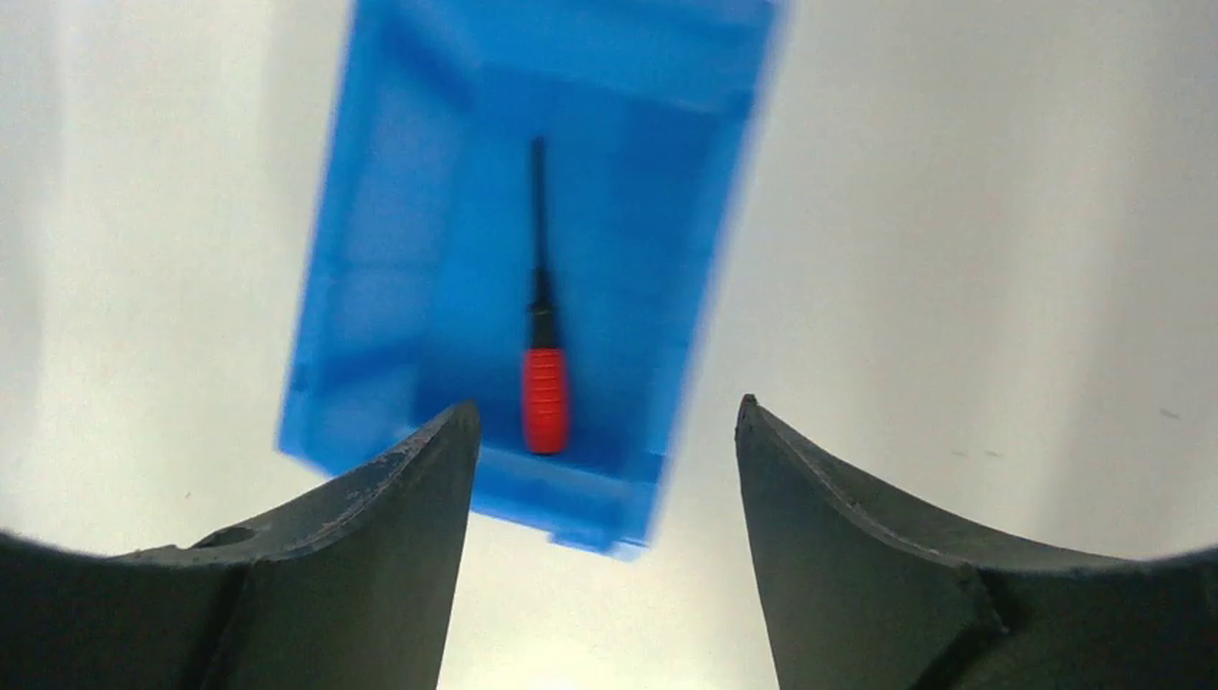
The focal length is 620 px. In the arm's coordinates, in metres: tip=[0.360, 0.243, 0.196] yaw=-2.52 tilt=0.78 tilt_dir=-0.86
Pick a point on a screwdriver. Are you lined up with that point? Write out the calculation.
Screwdriver: pixel (545, 396)
Where the gripper would land if lowered vertically: (639, 337)
Gap right in the picture ≈ -0.049 m
Gap up in the picture ≈ -0.030 m
Picture right, in the arm's axes = (cos(yaw), sin(yaw)) = (cos(-2.52), sin(-2.52)) = (-0.813, -0.582)
Picture up, in the arm's axes = (-sin(yaw), cos(yaw)) = (0.582, -0.813)
Move = gap right × picture right + gap up × picture up = -0.049 × (-0.813, -0.582) + (-0.030) × (0.582, -0.813) = (0.022, 0.053) m
Target = tip + move = (0.360, 0.243) + (0.022, 0.053) = (0.382, 0.296) m
Length of the move = √(0.022² + 0.053²) = 0.057 m
Lined up (within 0.02 m)? 0.057 ≥ 0.02, so no
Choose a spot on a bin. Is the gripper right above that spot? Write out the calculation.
Bin: pixel (359, 286)
Where the gripper would land if lowered vertically: (639, 337)
Gap right in the picture ≈ -0.111 m
Gap up in the picture ≈ 0.028 m
Picture right, in the arm's axes = (cos(yaw), sin(yaw)) = (cos(-2.52), sin(-2.52)) = (-0.813, -0.582)
Picture up, in the arm's axes = (-sin(yaw), cos(yaw)) = (0.582, -0.813)
Move = gap right × picture right + gap up × picture up = -0.111 × (-0.813, -0.582) + 0.028 × (0.582, -0.813) = (0.107, 0.042) m
Target = tip + move = (0.360, 0.243) + (0.107, 0.042) = (0.467, 0.285) m
Length of the move = √(0.107² + 0.042²) = 0.115 m
Lined up (within 0.02 m)? 0.115 ≥ 0.02, so no
